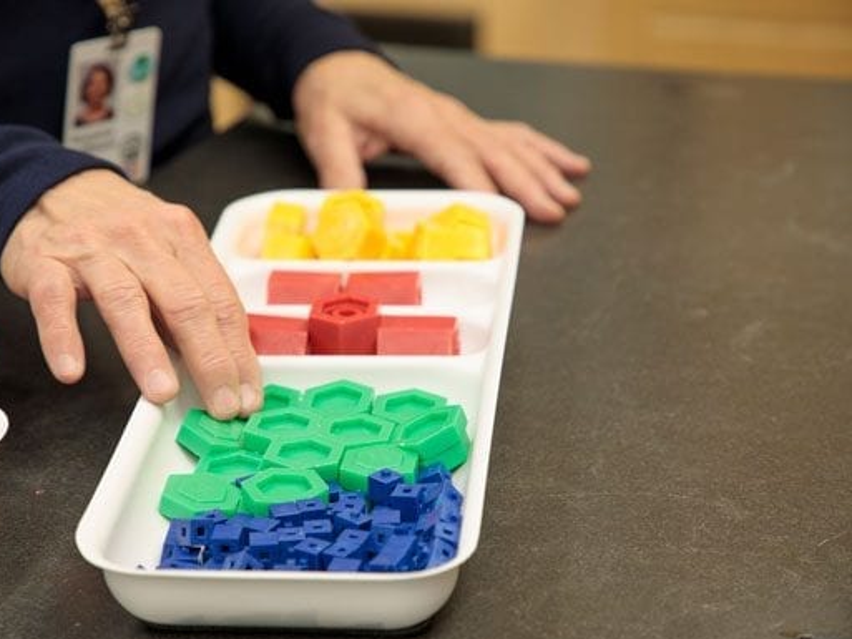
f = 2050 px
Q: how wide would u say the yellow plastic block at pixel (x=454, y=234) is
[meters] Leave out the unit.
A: 0.026
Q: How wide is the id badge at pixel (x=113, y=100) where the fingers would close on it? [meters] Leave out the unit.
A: 0.048
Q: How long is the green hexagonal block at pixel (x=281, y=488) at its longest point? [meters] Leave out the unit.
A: 0.032
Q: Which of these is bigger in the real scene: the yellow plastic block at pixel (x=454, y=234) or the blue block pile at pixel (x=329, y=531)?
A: blue block pile
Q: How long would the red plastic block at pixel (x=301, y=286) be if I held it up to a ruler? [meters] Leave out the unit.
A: 0.035
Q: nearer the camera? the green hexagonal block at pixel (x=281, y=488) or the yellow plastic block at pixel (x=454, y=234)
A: green hexagonal block
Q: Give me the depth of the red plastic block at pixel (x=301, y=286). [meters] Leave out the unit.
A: 0.963
